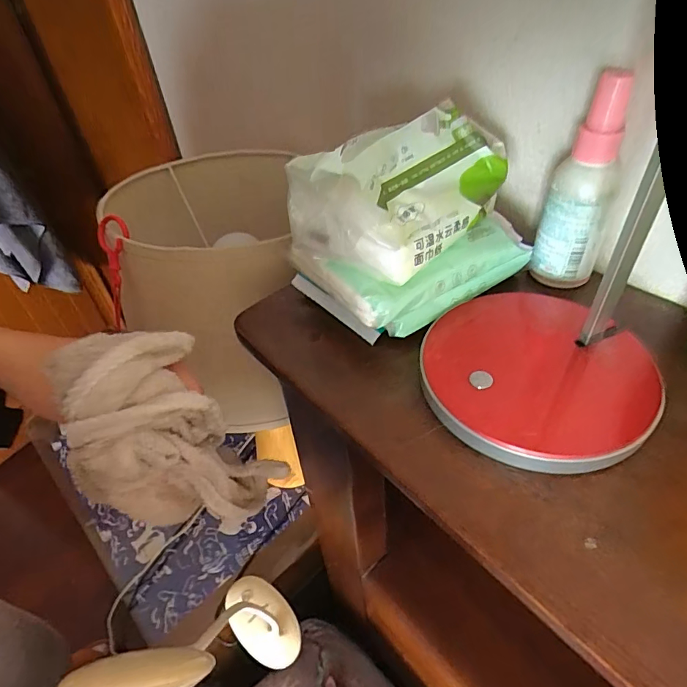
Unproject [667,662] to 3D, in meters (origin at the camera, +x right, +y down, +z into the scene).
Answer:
(0.125, 0.123, 0.174)

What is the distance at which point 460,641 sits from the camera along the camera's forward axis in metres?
0.51

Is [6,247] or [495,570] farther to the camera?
[6,247]

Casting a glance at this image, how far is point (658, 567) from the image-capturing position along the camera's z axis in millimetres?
198

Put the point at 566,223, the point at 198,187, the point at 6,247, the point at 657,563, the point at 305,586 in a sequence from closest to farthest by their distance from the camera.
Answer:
the point at 657,563, the point at 566,223, the point at 198,187, the point at 305,586, the point at 6,247

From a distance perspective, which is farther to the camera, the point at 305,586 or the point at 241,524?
the point at 305,586

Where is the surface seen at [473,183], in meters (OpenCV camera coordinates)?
(0.088, -0.109, 0.307)

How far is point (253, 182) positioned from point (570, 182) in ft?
1.31

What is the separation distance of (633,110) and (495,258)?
0.371 ft

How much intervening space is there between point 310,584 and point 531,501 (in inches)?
29.18

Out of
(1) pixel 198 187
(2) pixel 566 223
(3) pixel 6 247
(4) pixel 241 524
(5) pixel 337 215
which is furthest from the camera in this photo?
(3) pixel 6 247

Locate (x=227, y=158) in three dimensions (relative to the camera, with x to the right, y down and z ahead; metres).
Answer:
(-0.140, -0.224, 0.547)

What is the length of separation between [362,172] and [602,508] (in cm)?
22.1

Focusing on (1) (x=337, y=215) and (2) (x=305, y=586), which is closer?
(1) (x=337, y=215)

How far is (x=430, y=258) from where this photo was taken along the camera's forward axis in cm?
28.2

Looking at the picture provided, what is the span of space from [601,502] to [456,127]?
24.1 centimetres

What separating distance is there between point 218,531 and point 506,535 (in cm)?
59.3

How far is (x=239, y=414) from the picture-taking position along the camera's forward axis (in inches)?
18.83

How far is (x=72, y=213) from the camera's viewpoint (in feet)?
4.85

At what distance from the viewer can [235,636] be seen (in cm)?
58.7

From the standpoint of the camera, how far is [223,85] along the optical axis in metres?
0.98

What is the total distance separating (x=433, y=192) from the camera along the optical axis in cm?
29.7

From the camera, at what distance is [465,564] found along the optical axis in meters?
0.54
